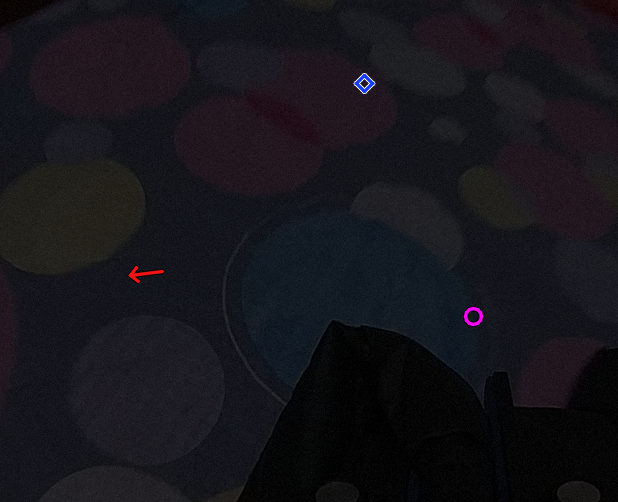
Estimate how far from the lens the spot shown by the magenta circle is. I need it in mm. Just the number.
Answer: 328
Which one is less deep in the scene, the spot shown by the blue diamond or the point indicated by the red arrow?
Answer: point indicated by the red arrow
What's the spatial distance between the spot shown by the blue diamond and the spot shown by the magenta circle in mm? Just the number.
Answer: 261
